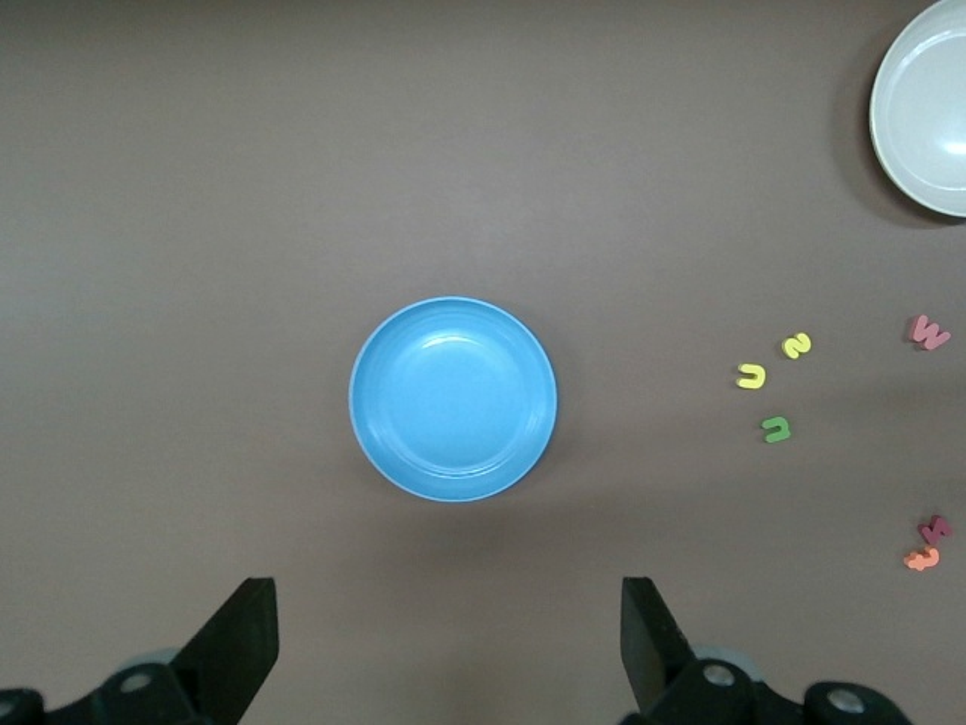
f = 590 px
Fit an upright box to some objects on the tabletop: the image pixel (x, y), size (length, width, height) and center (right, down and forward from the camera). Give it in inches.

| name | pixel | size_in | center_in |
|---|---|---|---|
| blue plate | [452, 399] | [7.6, 7.6, 0.8] | [-1.1, 1.4, 22.4] |

